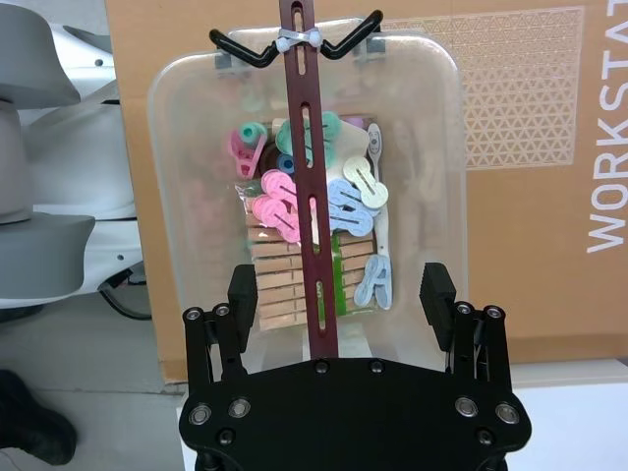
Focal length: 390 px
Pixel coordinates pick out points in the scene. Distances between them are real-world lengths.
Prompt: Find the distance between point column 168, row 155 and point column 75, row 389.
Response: 1.049 metres.

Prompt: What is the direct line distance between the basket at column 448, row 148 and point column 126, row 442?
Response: 1.170 metres.

